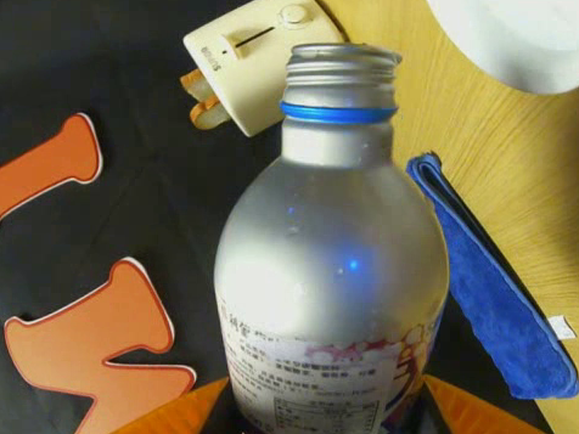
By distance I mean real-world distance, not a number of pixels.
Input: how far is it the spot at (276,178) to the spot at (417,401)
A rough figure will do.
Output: roughly 0.10 meters
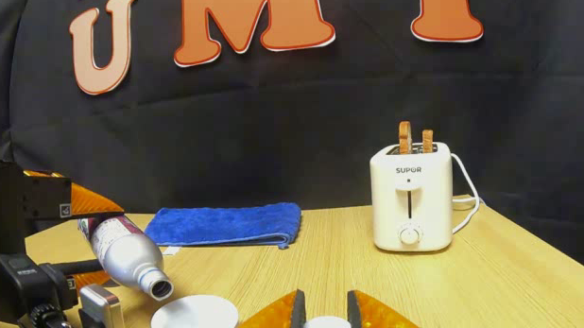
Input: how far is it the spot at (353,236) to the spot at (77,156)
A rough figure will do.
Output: roughly 0.79 meters
